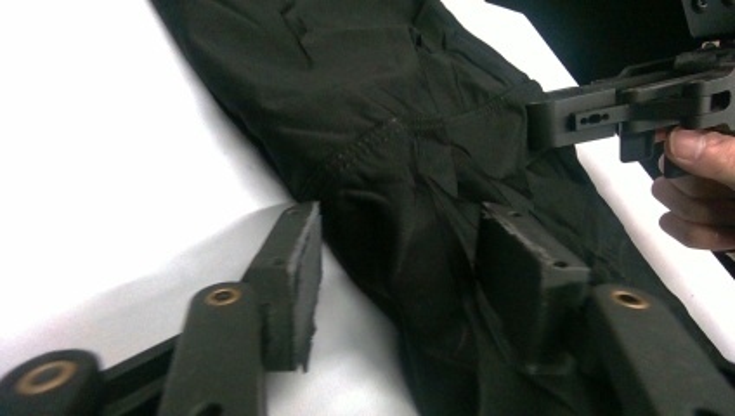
Query: please estimate depth for the black cloth seen at <390, 111>
Result: About 11.5 centimetres
Query: How far is pixel <118, 28> from where the picture was taken?
Result: About 11.4 centimetres
Query: Distance, pixel <302, 356> to pixel <311, 333>?
Result: About 1.8 centimetres
